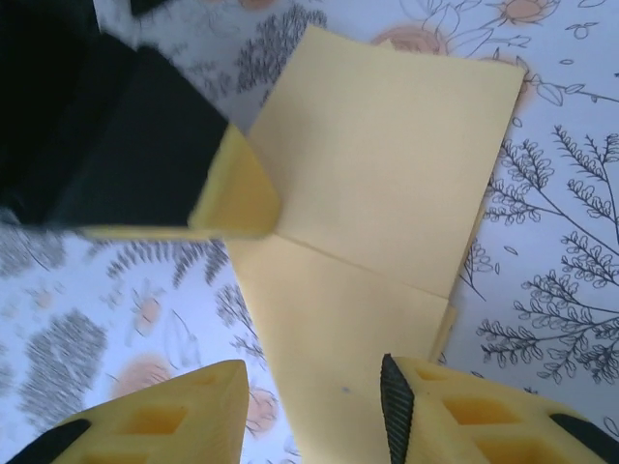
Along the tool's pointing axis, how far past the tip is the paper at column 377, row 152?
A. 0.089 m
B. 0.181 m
A
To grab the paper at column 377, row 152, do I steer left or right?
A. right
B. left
A
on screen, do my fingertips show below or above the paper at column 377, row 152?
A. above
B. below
B
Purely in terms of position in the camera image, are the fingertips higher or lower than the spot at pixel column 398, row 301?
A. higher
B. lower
B
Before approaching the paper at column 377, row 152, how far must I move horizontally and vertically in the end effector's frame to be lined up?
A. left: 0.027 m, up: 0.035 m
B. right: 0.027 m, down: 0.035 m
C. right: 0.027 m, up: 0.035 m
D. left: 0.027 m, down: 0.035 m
C
